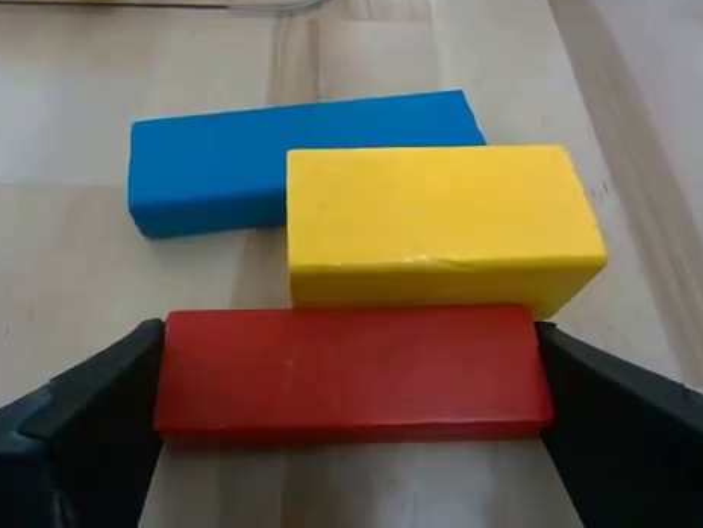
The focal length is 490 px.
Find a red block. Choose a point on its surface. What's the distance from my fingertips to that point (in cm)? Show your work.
Where the fingertips would meet: pixel (354, 345), depth ≈ 11.0 cm
Red block: pixel (346, 374), depth ≈ 9.0 cm
Forward = object depth − fingertip depth = 9.0 − 11.0 = -2.0 cm
Right of the fingertips ≈ -0.3 cm
Down from the fingertips ≈ 0.2 cm
Distance = √(forward² + right² + down²) = √((-2.0)² + (-0.3)² + 0.2²) = 2.0 cm
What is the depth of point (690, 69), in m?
0.14
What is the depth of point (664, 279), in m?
0.11
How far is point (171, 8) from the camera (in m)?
0.15
